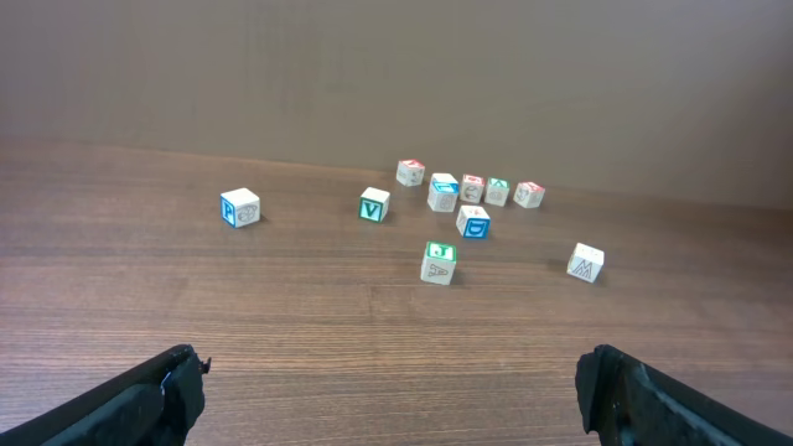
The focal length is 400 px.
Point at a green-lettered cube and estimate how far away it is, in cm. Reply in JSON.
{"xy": [373, 203], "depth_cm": 48.1}
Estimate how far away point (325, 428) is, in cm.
25.8
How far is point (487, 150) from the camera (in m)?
0.64
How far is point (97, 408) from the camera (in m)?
0.07
